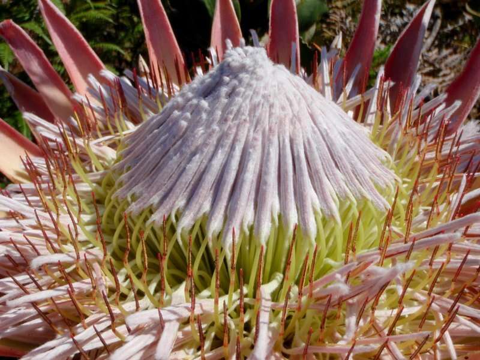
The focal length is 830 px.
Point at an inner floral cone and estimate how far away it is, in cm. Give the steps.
Pixel: (243, 183)
Edge pixels: (104, 212), (387, 155)
Size in the image = √((387 - 104)² + (212 - 155)²) = 289 px
True size ≈ 7.0 cm
Distance = focal length · true size / size in the image = 830 · 7.0 / 289 = 20.1 cm
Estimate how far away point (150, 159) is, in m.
0.209
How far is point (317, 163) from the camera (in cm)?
20.0
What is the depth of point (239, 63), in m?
0.208
